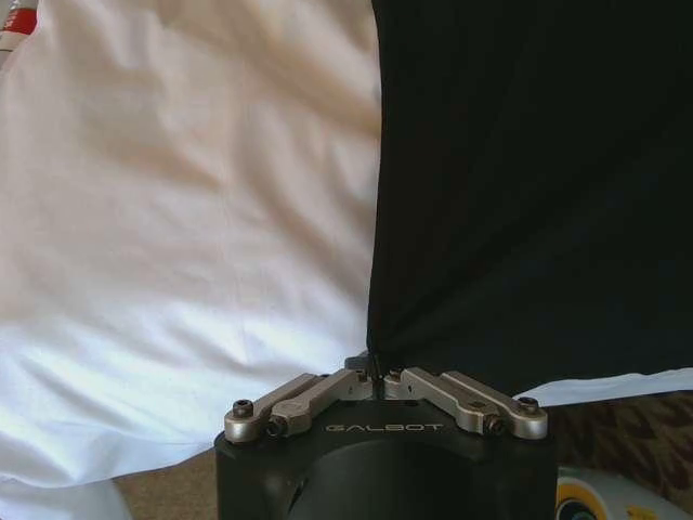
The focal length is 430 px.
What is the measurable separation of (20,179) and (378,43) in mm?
217

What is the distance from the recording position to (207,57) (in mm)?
248

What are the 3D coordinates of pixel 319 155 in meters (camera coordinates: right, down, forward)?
(-0.016, -0.062, 0.241)

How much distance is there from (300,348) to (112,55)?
20.5 centimetres

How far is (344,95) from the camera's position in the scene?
24.8cm

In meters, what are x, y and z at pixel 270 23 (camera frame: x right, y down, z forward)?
(-0.048, -0.148, 0.258)

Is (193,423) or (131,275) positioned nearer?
(131,275)

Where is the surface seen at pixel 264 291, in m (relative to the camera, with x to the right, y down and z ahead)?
(-0.047, 0.015, 0.239)

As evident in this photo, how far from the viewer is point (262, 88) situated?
246 millimetres

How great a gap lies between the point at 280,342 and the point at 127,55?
0.191 meters

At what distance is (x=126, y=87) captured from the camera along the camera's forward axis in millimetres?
244

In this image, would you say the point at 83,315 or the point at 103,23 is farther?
the point at 103,23

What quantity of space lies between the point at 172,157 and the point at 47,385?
0.479 ft

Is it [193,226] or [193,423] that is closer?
[193,226]

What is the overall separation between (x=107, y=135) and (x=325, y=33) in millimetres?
141

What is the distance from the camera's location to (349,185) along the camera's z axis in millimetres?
241

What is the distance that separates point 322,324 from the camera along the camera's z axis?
246 millimetres

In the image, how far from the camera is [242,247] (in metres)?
0.235

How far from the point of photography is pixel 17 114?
24.0 cm

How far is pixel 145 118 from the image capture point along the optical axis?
0.242m

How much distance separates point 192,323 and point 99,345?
0.171 feet
